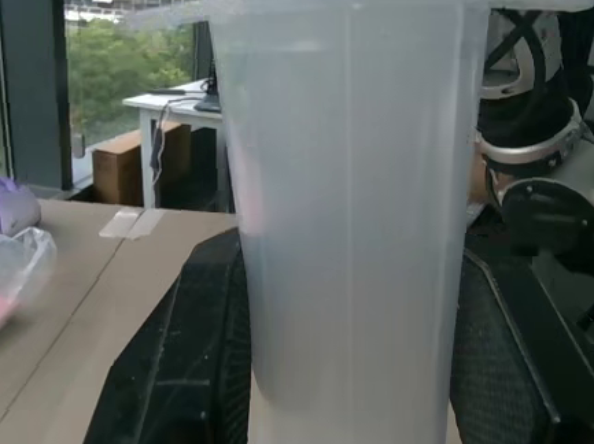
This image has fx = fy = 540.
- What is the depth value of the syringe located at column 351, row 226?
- 0.071 m
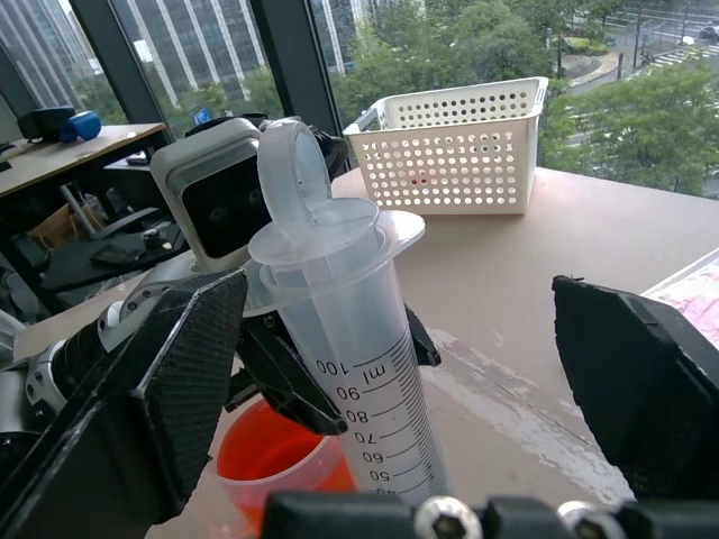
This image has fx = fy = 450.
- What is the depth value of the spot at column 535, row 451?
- 0.293 m
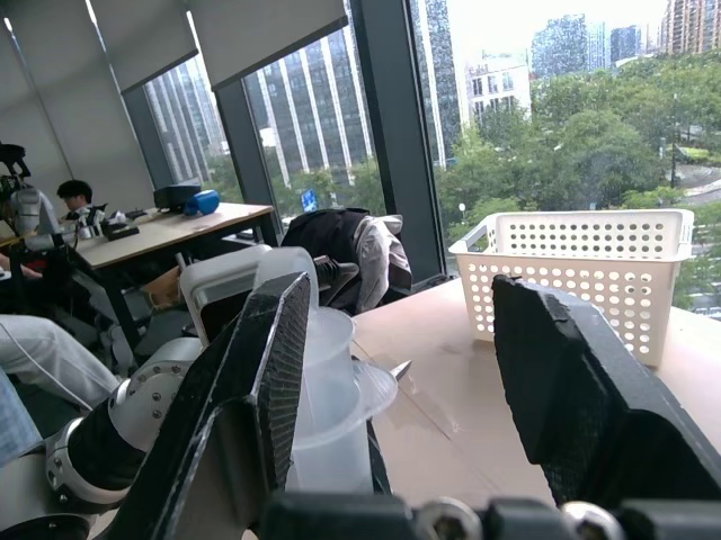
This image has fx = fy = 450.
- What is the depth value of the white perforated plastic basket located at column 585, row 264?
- 0.457 m
